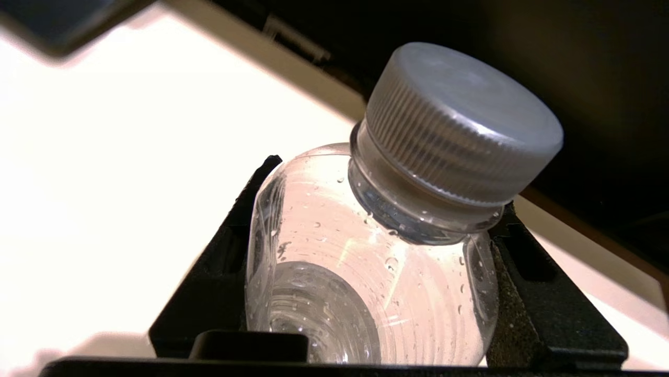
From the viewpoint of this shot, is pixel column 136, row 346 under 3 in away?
no
